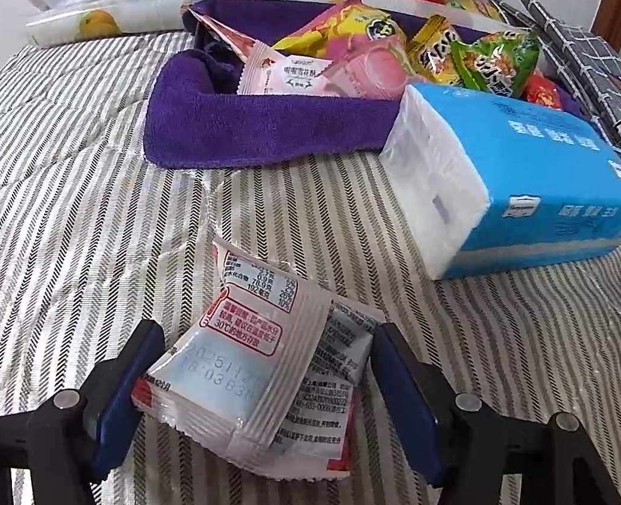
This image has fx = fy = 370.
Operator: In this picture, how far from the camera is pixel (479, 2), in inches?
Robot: 17.1 inches
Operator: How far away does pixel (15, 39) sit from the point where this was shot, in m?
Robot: 0.364 metres
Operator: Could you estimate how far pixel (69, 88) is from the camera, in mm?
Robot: 229 millimetres
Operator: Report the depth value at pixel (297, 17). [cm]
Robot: 30.4 centimetres
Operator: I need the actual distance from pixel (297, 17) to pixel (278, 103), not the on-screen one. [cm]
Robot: 20.2 centimetres
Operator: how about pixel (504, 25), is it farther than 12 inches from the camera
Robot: yes
